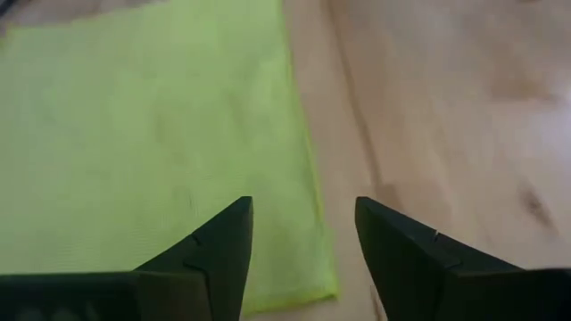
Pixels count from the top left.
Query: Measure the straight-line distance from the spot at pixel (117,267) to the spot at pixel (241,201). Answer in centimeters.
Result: From the spot at pixel (117,267) to the spot at pixel (241,201) it is 9.6 centimetres.
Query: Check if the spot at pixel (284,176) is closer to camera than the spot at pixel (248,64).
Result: yes
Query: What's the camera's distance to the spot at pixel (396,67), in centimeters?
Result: In camera coordinates, the spot at pixel (396,67) has a depth of 19.5 centimetres.
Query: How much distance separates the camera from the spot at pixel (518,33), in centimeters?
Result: Relative to the camera, the spot at pixel (518,33) sits at a depth of 19.5 centimetres.
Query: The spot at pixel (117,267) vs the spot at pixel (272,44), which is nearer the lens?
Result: The nearer to the camera, of the spot at pixel (117,267) and the spot at pixel (272,44), is the spot at pixel (117,267).
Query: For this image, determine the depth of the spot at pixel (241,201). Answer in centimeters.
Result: The camera is separated from the spot at pixel (241,201) by 10.0 centimetres.
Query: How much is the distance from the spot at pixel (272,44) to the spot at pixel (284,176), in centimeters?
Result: The Euclidean distance from the spot at pixel (272,44) to the spot at pixel (284,176) measures 12.0 centimetres.
